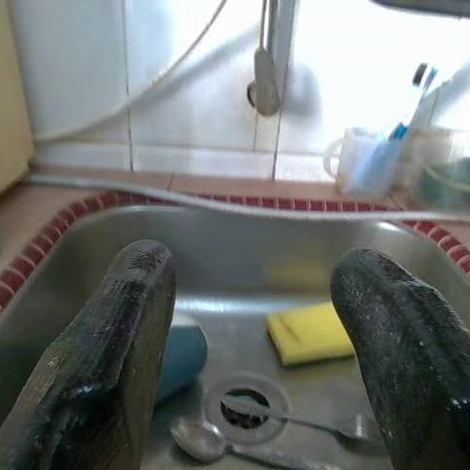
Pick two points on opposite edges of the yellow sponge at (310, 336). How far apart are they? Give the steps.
Physical size ≈ 6.7 cm
Endpoints: (304, 307), (315, 361)
Size in pixels = √((315 - 304)² + (361 - 307)²) = 55 px
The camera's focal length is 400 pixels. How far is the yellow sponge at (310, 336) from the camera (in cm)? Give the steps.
Distance = focal length · physical size / size in pixels = 400 · 6.7 / 55 = 48.7 cm
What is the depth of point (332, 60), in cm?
46.0
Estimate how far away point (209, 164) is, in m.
0.513
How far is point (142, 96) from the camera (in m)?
0.473
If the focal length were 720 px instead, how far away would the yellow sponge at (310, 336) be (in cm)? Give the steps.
Distance = focal length · physical size / size in pixels = 720 · 6.7 / 55 = 87.7 cm
